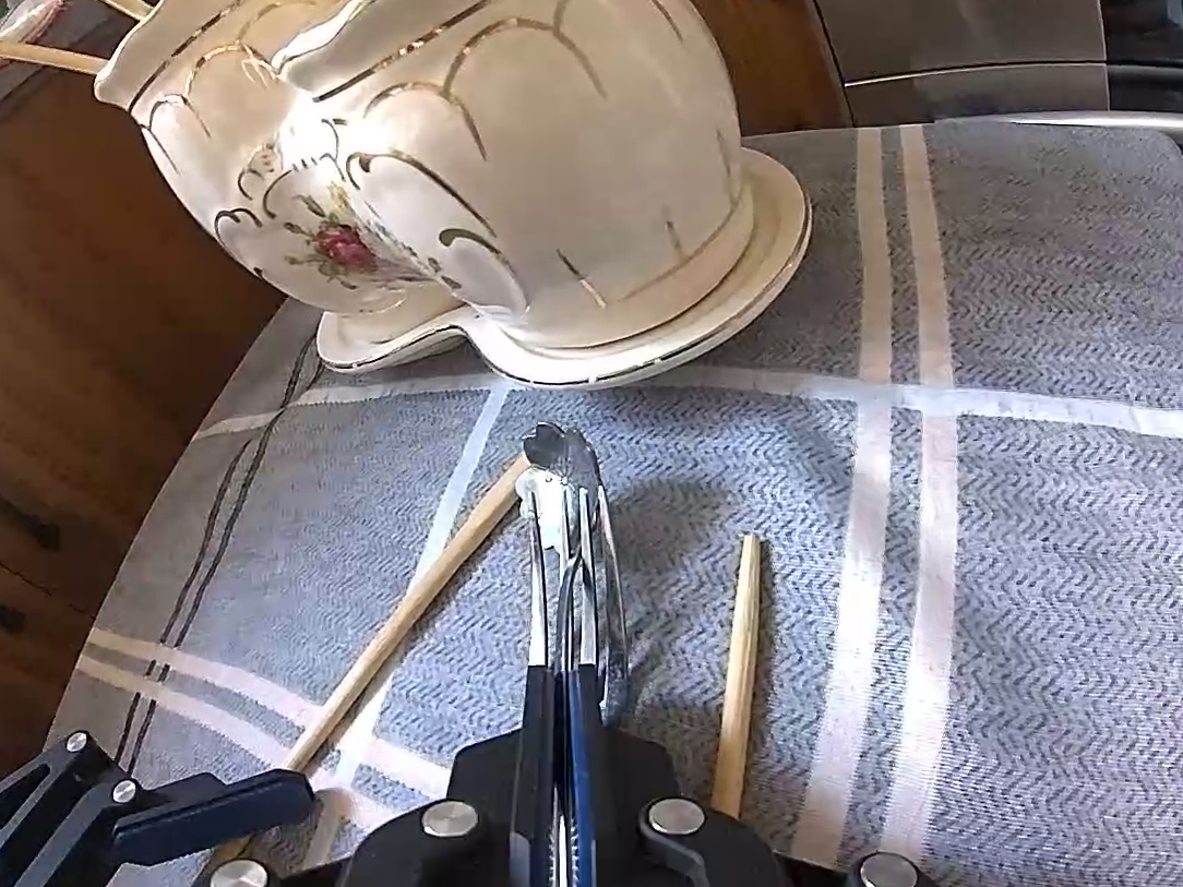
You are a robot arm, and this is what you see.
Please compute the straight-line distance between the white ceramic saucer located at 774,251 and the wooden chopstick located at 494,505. 3.7 inches
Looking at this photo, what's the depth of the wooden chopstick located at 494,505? 6.8 inches
